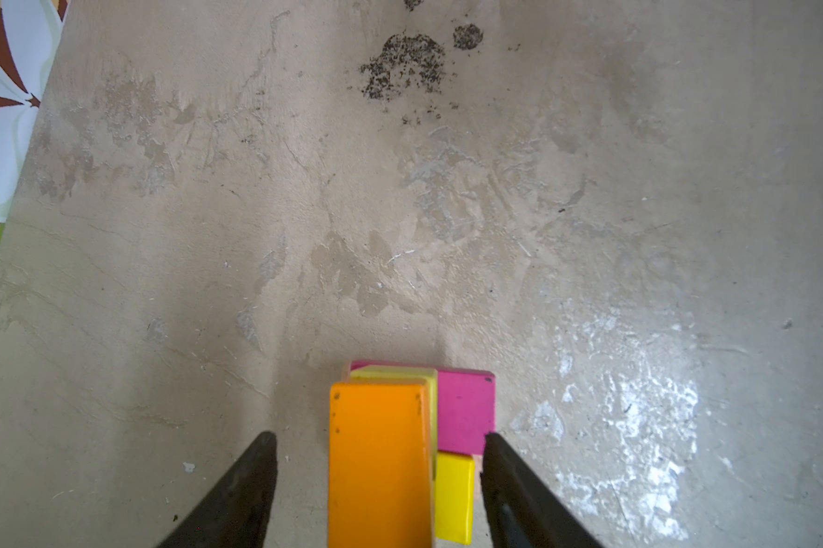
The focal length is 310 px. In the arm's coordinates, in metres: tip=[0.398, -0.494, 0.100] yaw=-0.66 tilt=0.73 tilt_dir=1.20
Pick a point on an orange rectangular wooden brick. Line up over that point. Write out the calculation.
Orange rectangular wooden brick: at (379, 468)
Spot straight below the gripper: (376, 456)
Error right in the image ≈ 0.002 m
Error up in the image ≈ -0.001 m
Image right, in the arm's axes = (cos(yaw), sin(yaw)) = (cos(-0.66), sin(-0.66)) = (0.790, -0.613)
Image up, in the arm's axes = (-sin(yaw), cos(yaw)) = (0.613, 0.790)
Move = error right × image right + error up × image up = 0.002 × (0.790, -0.613) + (-0.001) × (0.613, 0.790) = (0.001, -0.002) m
Target = tip + move = (0.398, -0.494) + (0.001, -0.002) = (0.399, -0.496) m
Length of the move = √(0.001² + (-0.002)²) = 0.002 m
Lined up already (within 0.02 m)? 0.002 < 0.02, so yes
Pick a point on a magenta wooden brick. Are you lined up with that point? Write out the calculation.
Magenta wooden brick: at (466, 410)
Spot straight below the gripper: (376, 456)
Error right in the image ≈ 0.027 m
Error up in the image ≈ 0.007 m
Image right, in the arm's axes = (cos(yaw), sin(yaw)) = (cos(-0.66), sin(-0.66)) = (0.790, -0.613)
Image up, in the arm's axes = (-sin(yaw), cos(yaw)) = (0.613, 0.790)
Move = error right × image right + error up × image up = 0.027 × (0.790, -0.613) + 0.007 × (0.613, 0.790) = (0.026, -0.011) m
Target = tip + move = (0.398, -0.494) + (0.026, -0.011) = (0.424, -0.505) m
Length of the move = √(0.026² + (-0.011)²) = 0.028 m
Lined up (within 0.02 m)? 0.028 ≥ 0.02, so no
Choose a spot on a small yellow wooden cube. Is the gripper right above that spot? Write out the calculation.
Small yellow wooden cube: at (453, 498)
Spot straight below the gripper: (376, 456)
Error right in the image ≈ 0.021 m
Error up in the image ≈ -0.023 m
Image right, in the arm's axes = (cos(yaw), sin(yaw)) = (cos(-0.66), sin(-0.66)) = (0.790, -0.613)
Image up, in the arm's axes = (-sin(yaw), cos(yaw)) = (0.613, 0.790)
Move = error right × image right + error up × image up = 0.021 × (0.790, -0.613) + (-0.023) × (0.613, 0.790) = (0.002, -0.031) m
Target = tip + move = (0.398, -0.494) + (0.002, -0.031) = (0.400, -0.525) m
Length of the move = √(0.002² + (-0.031)²) = 0.031 m
Lined up (within 0.02 m)? 0.031 ≥ 0.02, so no
